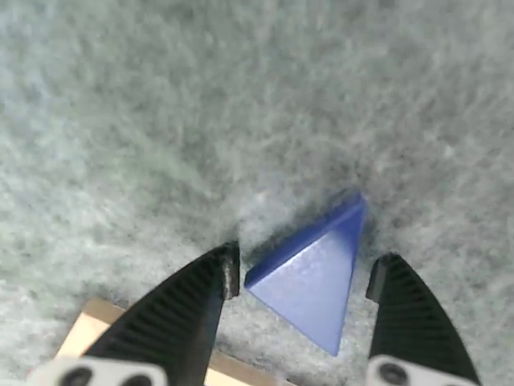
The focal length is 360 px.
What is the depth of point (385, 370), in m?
0.074
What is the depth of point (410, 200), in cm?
11.0
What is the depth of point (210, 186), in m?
0.111
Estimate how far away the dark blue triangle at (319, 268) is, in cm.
11.5
